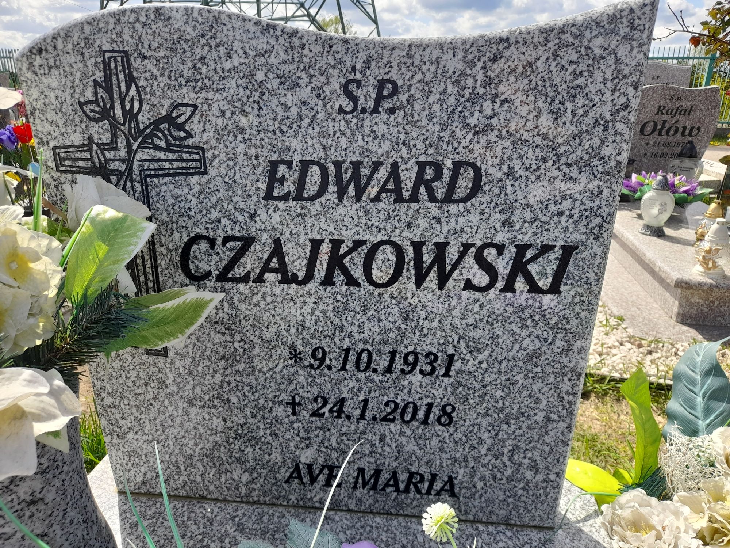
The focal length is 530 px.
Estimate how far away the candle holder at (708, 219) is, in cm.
261.6
